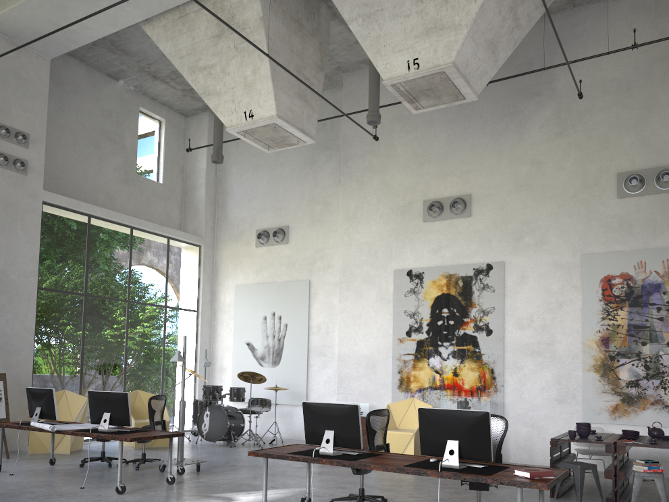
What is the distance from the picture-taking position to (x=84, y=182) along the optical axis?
13.8 m

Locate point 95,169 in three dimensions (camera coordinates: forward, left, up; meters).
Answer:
(14.17, 5.57, 1.88)

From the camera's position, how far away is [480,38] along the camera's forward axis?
8.91 metres

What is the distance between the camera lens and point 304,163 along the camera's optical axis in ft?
49.8

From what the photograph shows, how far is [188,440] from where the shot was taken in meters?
13.0

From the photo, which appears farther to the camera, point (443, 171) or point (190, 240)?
point (190, 240)

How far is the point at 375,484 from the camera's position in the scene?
821cm

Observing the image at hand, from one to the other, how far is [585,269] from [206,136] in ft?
34.0

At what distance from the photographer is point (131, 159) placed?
49.7 feet

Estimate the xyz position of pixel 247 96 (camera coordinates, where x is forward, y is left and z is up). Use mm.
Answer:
(10454, 1472, 2579)

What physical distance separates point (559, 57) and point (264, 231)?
7633 millimetres

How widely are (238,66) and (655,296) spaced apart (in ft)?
26.4

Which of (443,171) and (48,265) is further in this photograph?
(48,265)

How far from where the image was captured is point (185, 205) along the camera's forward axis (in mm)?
16435

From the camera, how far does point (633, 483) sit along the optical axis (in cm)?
681

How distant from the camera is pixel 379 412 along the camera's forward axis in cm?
683

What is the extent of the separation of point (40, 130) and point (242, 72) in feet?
15.3

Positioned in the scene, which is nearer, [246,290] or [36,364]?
[246,290]

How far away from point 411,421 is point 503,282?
3.25 m

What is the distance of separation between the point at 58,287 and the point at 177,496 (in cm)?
2326

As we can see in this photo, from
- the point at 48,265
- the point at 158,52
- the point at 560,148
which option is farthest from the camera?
the point at 48,265

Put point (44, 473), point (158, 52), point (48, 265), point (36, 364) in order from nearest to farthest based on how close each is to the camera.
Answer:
point (44, 473), point (158, 52), point (48, 265), point (36, 364)

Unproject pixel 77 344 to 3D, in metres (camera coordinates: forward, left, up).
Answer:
(27.74, 12.19, -4.43)
